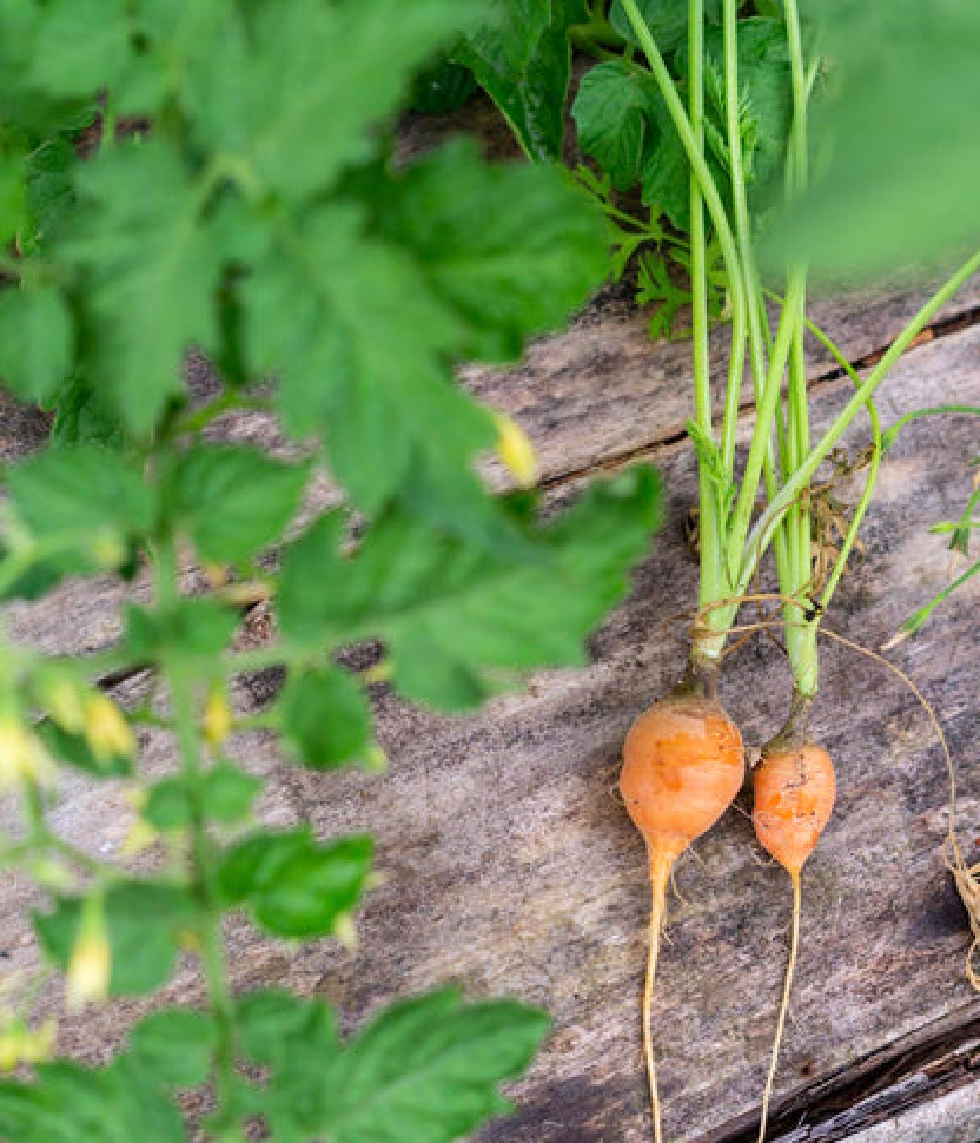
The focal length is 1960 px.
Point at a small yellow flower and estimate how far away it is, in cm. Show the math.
Pixel: (90, 957)
Edge pixels: (83, 1007), (97, 894)
Apparent size = √((97 - 83)² + (1007 - 894)²) = 114 px
Actual size ≈ 2.1 cm
Depth = focal length · actual size / apparent size = 1960 · 2.1 / 114 = 36.1 cm
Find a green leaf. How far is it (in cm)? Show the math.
Pixel: (469, 592)
Edge pixels: (281, 620), (644, 550)
Apparent size = √((644 - 281)² + (620 - 550)²) = 370 px
Actual size ≈ 6.9 cm
Depth = focal length · actual size / apparent size = 1960 · 6.9 / 370 = 36.6 cm
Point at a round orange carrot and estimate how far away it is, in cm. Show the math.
Pixel: (792, 802)
Edge pixels: (790, 875), (802, 745)
Apparent size = √((802 - 790)² + (875 - 745)²) = 131 px
Actual size ≈ 3.8 cm
Depth = focal length · actual size / apparent size = 1960 · 3.8 / 131 = 56.9 cm
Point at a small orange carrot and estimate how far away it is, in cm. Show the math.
Pixel: (677, 802)
Edge pixels: (653, 1137), (686, 684)
Apparent size = √((686 - 653)² + (1137 - 684)²) = 454 px
Actual size ≈ 13.2 cm
Depth = focal length · actual size / apparent size = 1960 · 13.2 / 454 = 57.0 cm
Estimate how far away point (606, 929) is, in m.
0.59
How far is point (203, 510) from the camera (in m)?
0.38
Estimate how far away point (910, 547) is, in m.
0.62
